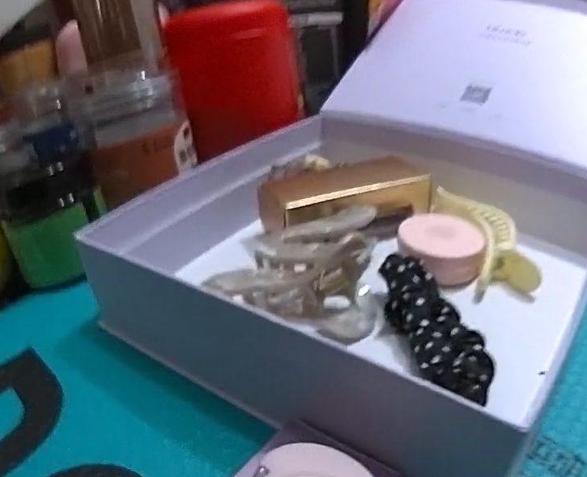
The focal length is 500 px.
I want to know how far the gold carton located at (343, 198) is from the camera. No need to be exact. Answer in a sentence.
The z-distance from the camera to the gold carton located at (343, 198) is 289 mm.

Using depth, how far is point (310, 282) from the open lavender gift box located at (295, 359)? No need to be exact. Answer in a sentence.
The 3D distance between point (310, 282) and the open lavender gift box located at (295, 359) comes to 57 mm.

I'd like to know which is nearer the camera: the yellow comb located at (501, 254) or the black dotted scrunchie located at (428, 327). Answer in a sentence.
Comparing how far the yellow comb located at (501, 254) and the black dotted scrunchie located at (428, 327) are from the camera, the nearer is the black dotted scrunchie.

